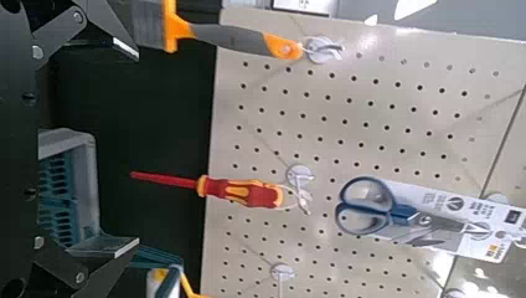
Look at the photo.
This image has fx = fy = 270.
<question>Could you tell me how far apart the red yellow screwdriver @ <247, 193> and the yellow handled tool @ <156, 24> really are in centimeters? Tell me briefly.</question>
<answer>About 20.6 centimetres apart.</answer>
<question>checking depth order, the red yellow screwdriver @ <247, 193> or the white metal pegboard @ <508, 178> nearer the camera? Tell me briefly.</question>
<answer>Should be the red yellow screwdriver.</answer>
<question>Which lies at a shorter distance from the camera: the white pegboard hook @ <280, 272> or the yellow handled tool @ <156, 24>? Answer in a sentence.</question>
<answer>It looks like the yellow handled tool is nearer.</answer>
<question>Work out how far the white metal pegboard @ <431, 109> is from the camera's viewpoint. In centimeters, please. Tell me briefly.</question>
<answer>About 35.6 centimetres from the camera.</answer>
